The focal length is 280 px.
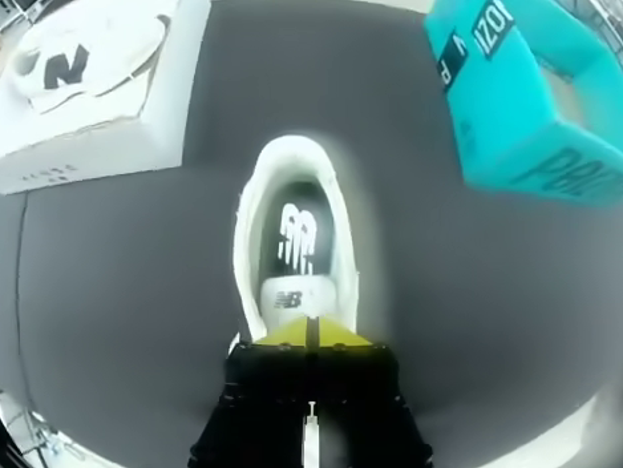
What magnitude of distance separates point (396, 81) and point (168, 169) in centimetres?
29.4

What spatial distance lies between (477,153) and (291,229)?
212mm

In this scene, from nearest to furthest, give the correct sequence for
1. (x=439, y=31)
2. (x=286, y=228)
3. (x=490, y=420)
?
(x=286, y=228) < (x=490, y=420) < (x=439, y=31)

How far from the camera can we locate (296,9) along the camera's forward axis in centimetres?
31.8

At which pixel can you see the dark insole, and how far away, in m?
(296, 232), 0.226 m

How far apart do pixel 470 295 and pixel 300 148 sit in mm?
246

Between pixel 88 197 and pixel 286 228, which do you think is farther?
pixel 88 197

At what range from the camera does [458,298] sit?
27.2 centimetres

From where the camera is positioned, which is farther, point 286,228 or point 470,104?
point 470,104

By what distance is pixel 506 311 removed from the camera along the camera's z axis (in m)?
0.272

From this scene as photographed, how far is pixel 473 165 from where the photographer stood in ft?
0.870

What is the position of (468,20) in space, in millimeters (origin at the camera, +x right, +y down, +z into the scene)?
(182, -243, 216)

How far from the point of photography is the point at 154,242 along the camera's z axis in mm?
261

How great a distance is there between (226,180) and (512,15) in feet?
1.107

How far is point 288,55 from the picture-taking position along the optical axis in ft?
0.995

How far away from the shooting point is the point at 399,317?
26.5 cm

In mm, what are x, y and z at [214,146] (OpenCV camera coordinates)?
(-105, -92, 279)

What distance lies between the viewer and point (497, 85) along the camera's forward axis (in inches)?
7.87
